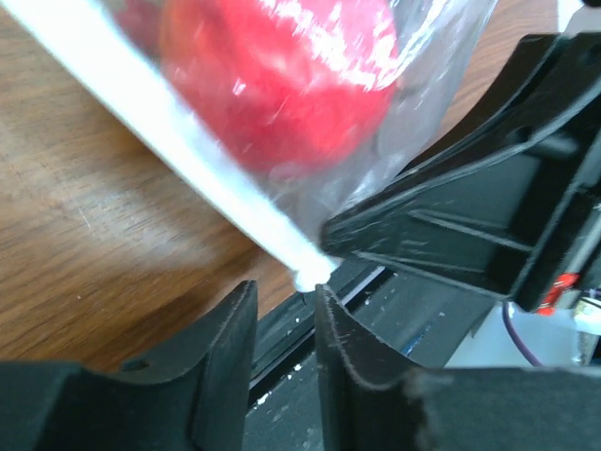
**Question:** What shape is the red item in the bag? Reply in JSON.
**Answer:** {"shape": "rounded"}

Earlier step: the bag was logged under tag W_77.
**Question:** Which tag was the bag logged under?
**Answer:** Tag W_77

**Question:** Please compare the white zip strip at (212, 183) and the spot at (214, 284) and say which is nearer to the camera.
**Answer:** Out of the white zip strip at (212, 183) and the spot at (214, 284), closest to the camera is the white zip strip at (212, 183).

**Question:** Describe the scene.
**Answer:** Black gripper fingers are close to a clear plastic bag with something red inside, on a brown wooden surface. A white strip runs along the edge of the bag. Beyond the edge of the wood are dark and pale areas, with a thin dark cable at the right.

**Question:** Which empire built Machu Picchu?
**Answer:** Machu Picchu was built by the Inca Empire.

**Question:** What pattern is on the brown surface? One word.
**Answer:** Woodgrain

